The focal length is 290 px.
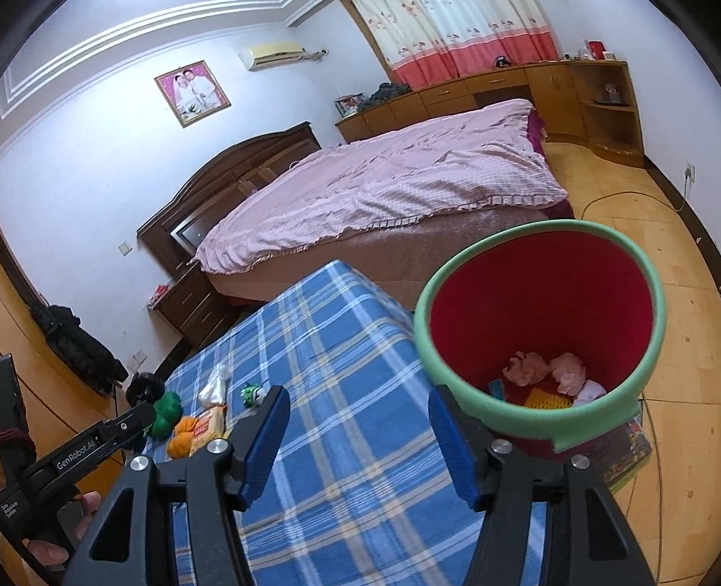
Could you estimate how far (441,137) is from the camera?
120.7 cm

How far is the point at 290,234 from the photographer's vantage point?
3.690 ft

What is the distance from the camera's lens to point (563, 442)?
13.8 cm

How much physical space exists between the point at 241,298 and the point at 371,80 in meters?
3.06

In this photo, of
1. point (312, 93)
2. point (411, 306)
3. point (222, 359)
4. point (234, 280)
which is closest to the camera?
point (222, 359)

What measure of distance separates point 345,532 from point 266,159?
111.26 inches

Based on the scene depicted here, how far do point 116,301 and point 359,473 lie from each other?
2183 mm

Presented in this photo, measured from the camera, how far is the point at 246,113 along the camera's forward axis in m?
2.26

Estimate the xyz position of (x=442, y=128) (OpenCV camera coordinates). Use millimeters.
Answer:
(472, -966, 1428)

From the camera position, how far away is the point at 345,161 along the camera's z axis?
1866 mm

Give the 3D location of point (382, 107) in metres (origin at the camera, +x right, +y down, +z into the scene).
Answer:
(0.249, -2.087, 2.726)

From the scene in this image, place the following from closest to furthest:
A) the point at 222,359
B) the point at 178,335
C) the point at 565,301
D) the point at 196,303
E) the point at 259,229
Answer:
the point at 565,301 → the point at 222,359 → the point at 259,229 → the point at 196,303 → the point at 178,335

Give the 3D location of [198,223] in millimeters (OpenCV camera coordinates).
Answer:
(-1241, -560, 1916)

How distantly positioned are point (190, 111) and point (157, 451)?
2656mm

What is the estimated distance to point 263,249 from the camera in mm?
1207

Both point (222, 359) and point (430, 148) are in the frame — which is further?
point (430, 148)

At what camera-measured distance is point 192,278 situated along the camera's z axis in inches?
65.68

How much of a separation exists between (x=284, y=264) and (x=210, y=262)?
2.559 feet

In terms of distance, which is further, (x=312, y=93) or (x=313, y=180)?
(x=312, y=93)

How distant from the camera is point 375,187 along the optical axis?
3.096 feet

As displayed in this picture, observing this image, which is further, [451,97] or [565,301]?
[451,97]

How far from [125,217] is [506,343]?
2.35 meters

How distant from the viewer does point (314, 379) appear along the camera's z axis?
304 mm
